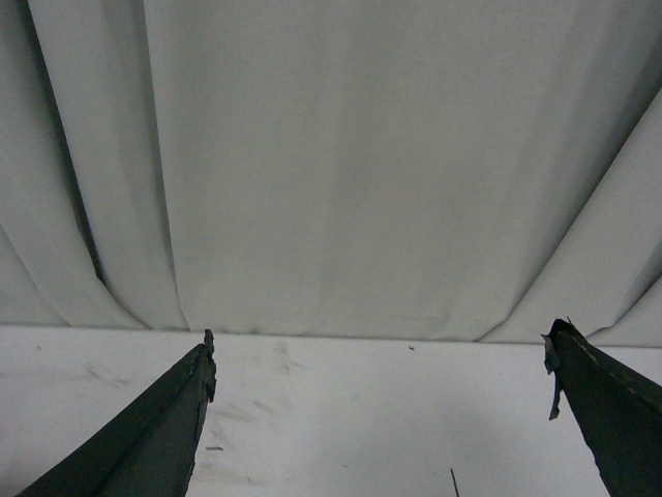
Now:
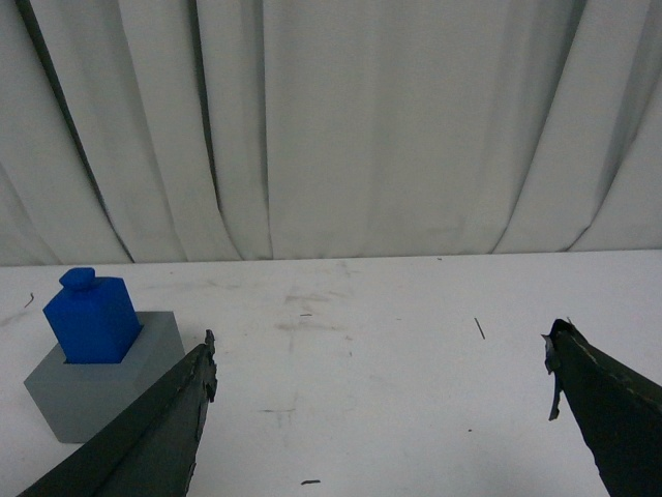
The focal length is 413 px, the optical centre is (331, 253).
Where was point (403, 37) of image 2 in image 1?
[391, 61]
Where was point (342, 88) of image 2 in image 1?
[286, 129]
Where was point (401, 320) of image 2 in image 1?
[348, 467]
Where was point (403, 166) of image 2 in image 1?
[374, 241]
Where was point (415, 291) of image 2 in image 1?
[373, 407]
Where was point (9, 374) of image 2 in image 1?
out of view
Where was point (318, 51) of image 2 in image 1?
[245, 68]
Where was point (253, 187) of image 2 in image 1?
[152, 251]
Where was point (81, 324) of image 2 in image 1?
out of view
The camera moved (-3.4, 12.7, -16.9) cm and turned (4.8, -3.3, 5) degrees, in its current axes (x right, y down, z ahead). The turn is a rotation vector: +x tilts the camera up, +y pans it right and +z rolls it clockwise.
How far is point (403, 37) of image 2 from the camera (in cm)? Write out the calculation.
Match in image 1: (391, 61)
Lens distortion: small
With the camera's turn undone = (391, 61) rotated by (-4.8, 3.3, -5) degrees = (398, 95)
Shift in y = 95 − 37 = 58 px
Pixels from centre = 95 − 253 = -158 px
Depth = (focal length × move down − pixels from centre × move ahead) / shift = (413 × 12.7 − (-158) × (-16.9)) / 58 = (5245.1 − 2670.2) / 58 = 2574.9 / 58 = 44.4 cm
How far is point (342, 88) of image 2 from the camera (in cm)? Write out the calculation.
Match in image 1: (286, 129)
Lens distortion: small
With the camera's turn undone = (286, 129) rotated by (-4.8, 3.3, -5) degrees = (302, 170)
Shift in y = 170 − 88 = 82 px
Pixels from centre = 170 − 253 = -83 px
Depth = (focal length × move down − pixels from centre × move ahead) / shift = (413 × 12.7 − (-83) × (-16.9)) / 82 = (5245.1 − 1402.7) / 82 = 3842.4 / 82 = 46.9 cm
